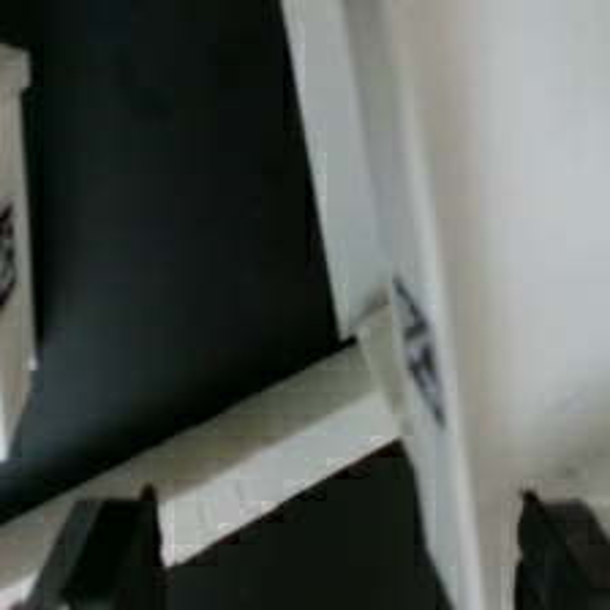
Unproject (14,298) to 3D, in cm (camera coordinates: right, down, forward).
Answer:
(-12.1, 0.0, 17.7)

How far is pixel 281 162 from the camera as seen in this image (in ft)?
0.68

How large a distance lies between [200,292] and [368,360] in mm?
89

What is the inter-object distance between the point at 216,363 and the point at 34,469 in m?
0.09

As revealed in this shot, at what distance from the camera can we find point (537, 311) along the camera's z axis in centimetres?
14.1

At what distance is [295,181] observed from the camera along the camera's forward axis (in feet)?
0.69

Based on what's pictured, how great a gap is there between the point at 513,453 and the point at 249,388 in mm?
131

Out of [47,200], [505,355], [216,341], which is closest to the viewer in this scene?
[505,355]

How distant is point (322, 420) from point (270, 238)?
0.06m

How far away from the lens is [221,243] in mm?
210

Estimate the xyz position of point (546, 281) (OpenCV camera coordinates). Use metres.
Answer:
(0.076, -0.003, 0.140)

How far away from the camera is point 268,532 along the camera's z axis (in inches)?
10.00

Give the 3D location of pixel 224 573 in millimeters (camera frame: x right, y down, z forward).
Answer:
(-50, 90, 253)

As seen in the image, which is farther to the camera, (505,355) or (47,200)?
(47,200)

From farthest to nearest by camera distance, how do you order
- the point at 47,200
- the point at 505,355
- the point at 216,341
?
the point at 216,341
the point at 47,200
the point at 505,355

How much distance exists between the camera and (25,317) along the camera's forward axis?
7.38 inches

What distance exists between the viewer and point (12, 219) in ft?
0.57

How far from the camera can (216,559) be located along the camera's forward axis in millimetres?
249

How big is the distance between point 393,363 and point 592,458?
8.9 cm

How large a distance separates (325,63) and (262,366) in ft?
0.30

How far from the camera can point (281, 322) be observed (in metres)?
0.23

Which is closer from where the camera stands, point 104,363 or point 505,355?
point 505,355

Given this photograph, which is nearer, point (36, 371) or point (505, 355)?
point (505, 355)
